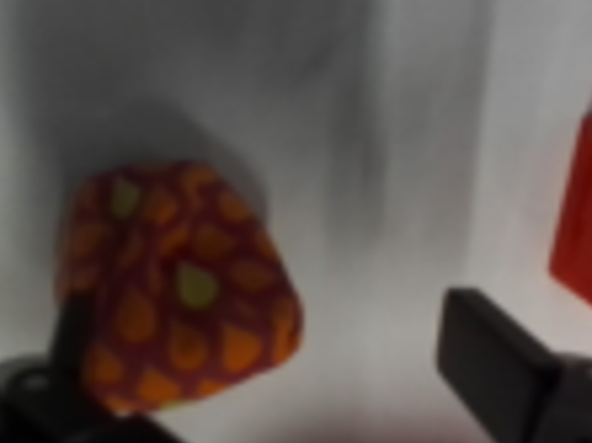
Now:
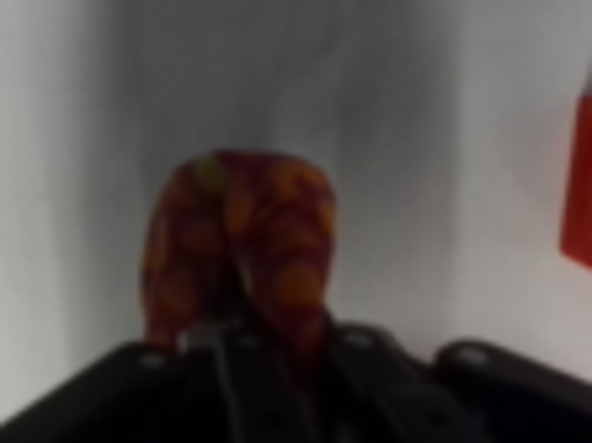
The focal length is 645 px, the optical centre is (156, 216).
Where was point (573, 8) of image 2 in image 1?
[584, 22]
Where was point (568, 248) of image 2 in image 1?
[557, 271]
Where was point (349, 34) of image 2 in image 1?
[343, 53]
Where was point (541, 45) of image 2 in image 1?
[548, 63]
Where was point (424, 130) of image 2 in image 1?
[419, 156]
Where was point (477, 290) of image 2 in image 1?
hidden
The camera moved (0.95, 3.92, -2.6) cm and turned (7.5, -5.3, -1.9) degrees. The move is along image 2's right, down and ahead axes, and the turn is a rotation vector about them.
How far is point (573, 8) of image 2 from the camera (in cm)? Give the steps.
Same point in image 1: (584, 22)
Lens distortion: small
With the camera's turn undone = (584, 22) rotated by (-7.5, 5.3, 1.9) degrees = (666, 117)
Disparity in y = 117 - 8 = 109 px
Pixels from centre = 117 - 216 = -99 px
Depth = (focal length * move down - pixels from centre * move ahead) / disparity = (645 * 3.92 - (-99) * (-2.6)) / 109 = (2528.4 - 257.4) / 109 = 2271 / 109 = 20.8 cm
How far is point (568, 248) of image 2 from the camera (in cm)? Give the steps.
Same point in image 1: (557, 271)
Lens distortion: small
With the camera's turn undone = (557, 271) rotated by (-7.5, 5.3, 1.9) degrees = (652, 380)
Disparity in y = 380 - 248 = 132 px
Pixels from centre = 380 - 216 = 164 px
Depth = (focal length * move down - pixels from centre * move ahead) / disparity = (645 * 3.92 - 164 * (-2.6)) / 132 = (2528.4 - (-426.4)) / 132 = 2954.8 / 132 = 22.4 cm
